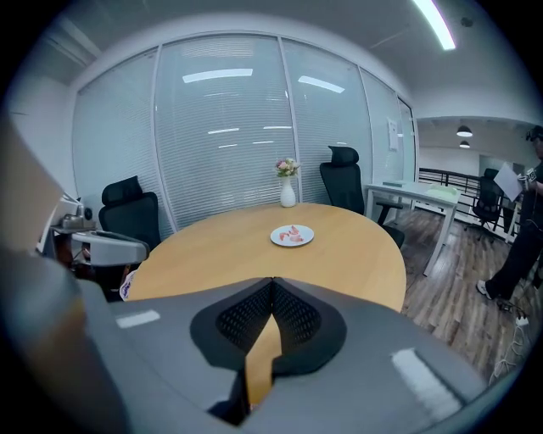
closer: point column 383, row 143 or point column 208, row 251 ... Point column 208, row 251
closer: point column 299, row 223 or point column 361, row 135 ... Point column 299, row 223
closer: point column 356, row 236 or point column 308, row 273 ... Point column 308, row 273
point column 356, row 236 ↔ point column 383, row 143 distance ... 186.0 cm
